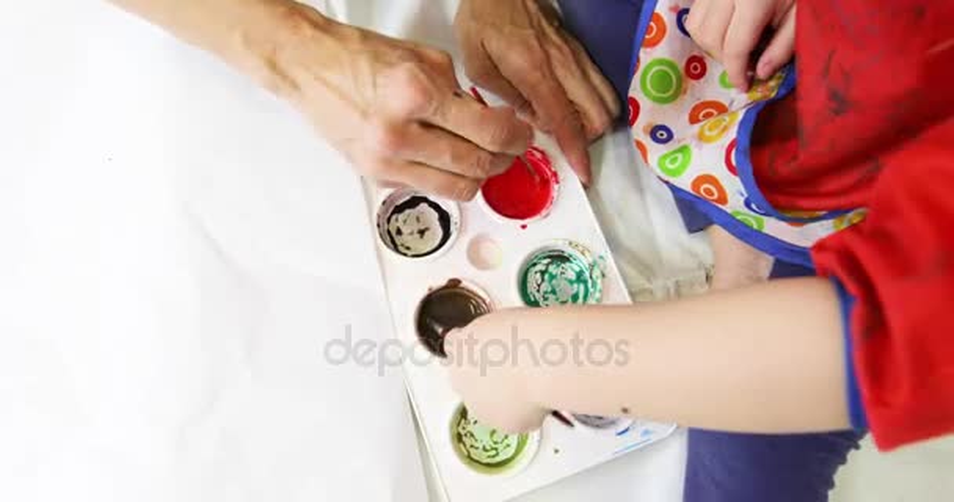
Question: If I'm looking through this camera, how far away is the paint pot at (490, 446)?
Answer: 73.6 cm.

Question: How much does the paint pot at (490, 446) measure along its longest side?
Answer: 5.3 cm.

